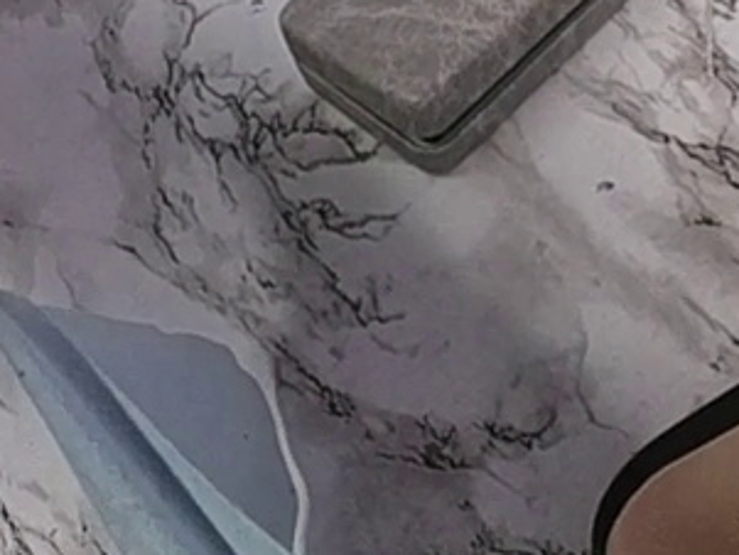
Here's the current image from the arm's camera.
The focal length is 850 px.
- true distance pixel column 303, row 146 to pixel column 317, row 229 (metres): 0.031
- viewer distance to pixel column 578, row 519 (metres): 0.209
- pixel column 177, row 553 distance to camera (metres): 0.111
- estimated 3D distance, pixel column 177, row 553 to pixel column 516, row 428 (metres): 0.129
